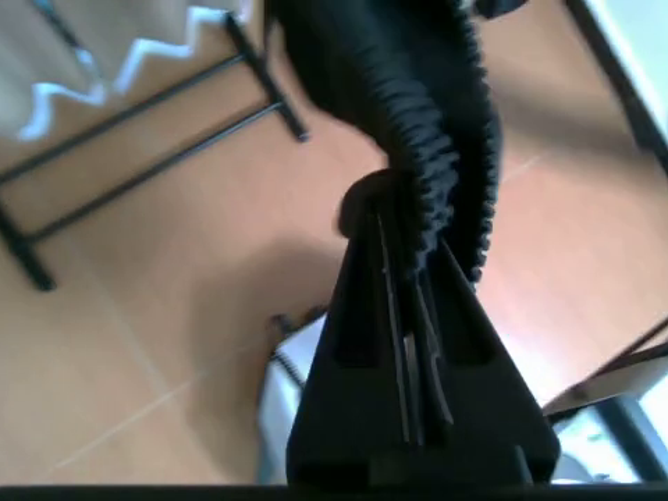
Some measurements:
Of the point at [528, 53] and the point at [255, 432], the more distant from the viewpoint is the point at [528, 53].
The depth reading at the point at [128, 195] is 1.23 metres.
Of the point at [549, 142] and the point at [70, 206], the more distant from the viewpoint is the point at [549, 142].
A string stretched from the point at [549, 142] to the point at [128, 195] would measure 1.26 metres.
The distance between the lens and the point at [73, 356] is 1.17 metres.
